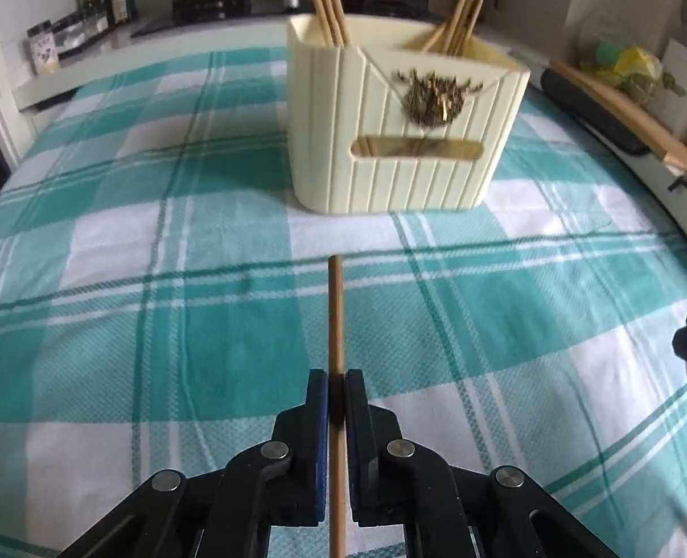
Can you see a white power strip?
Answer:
Nope
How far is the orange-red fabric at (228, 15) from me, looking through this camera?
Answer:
Orange-red fabric not found
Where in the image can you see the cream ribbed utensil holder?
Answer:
(392, 124)
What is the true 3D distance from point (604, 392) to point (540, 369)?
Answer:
59 mm
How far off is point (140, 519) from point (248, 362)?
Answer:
136 mm
